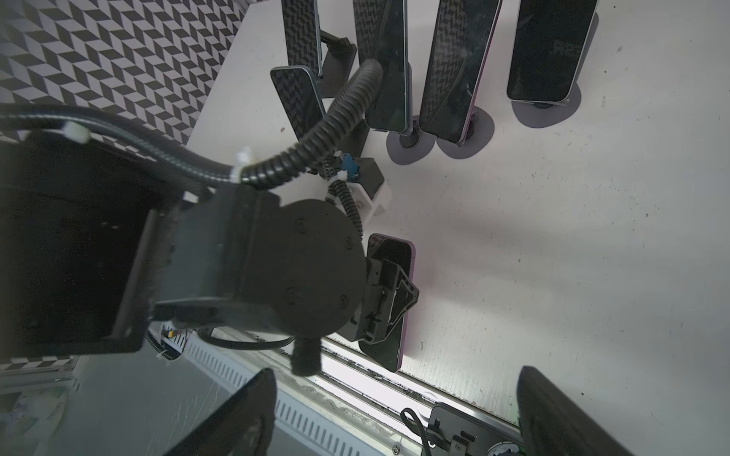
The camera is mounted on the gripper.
point-to-point distance the spot at pixel 385,159–the spot at pixel 323,294 (inches): 14.0
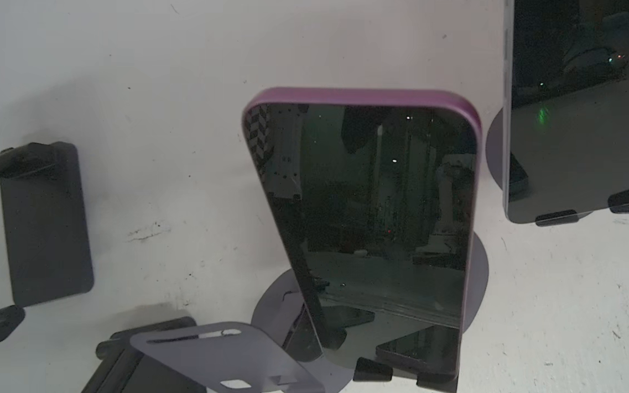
point-to-point distance the spot at pixel 460,263–the spot at pixel 206,199 (inches): 8.6
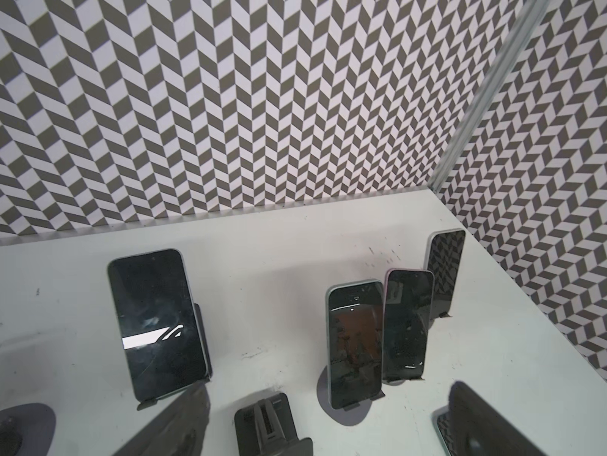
point-to-point distance the spot at pixel 103,217–the spot at pixel 388,276 (inches): 20.7
